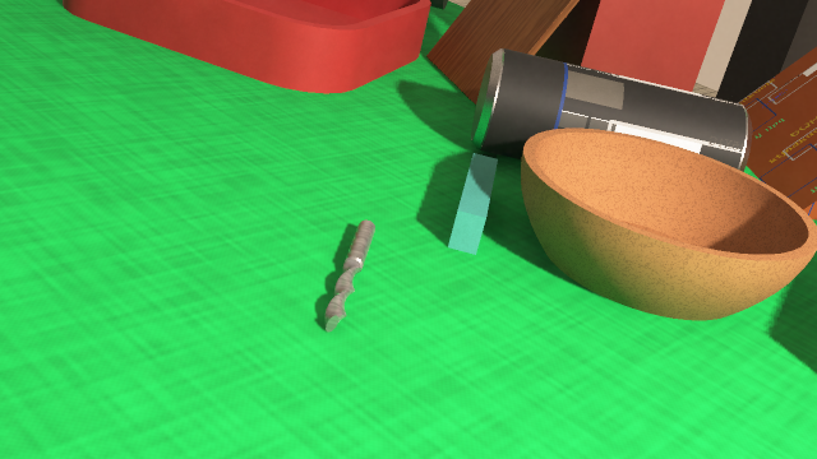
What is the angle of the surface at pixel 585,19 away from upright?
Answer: Approx. 0 degrees
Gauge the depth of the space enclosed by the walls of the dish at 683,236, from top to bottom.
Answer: Approx. 0.04 m
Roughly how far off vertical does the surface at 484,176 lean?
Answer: Approx. 90 degrees
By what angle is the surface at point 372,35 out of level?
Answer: Approx. 90 degrees
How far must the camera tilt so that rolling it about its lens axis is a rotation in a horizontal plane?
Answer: Approx. 65 degrees
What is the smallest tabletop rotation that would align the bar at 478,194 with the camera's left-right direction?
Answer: Approx. 81 degrees
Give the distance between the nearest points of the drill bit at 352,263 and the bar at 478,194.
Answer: Approx. 0.03 m
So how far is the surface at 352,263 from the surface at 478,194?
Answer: Approx. 0.08 m
